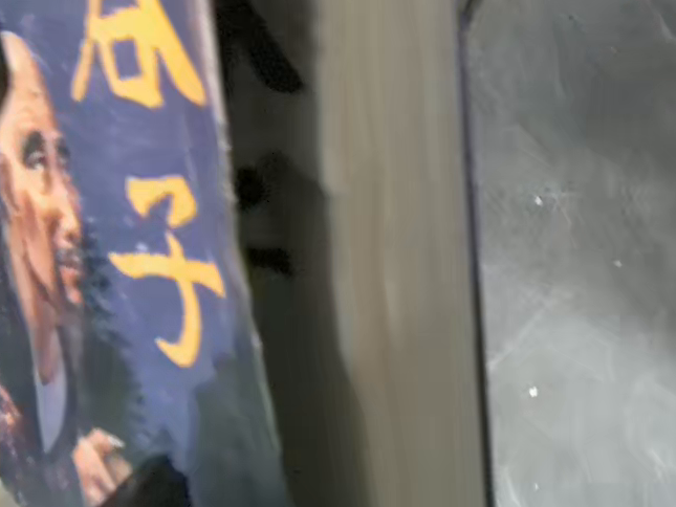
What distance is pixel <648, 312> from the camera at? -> 33.6cm.
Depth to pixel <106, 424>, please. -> 16.3cm.
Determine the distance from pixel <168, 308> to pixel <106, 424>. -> 4.5cm.
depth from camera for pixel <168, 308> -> 12.8cm.
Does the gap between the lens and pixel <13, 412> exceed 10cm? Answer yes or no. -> Yes.
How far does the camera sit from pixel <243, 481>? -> 12.5cm.
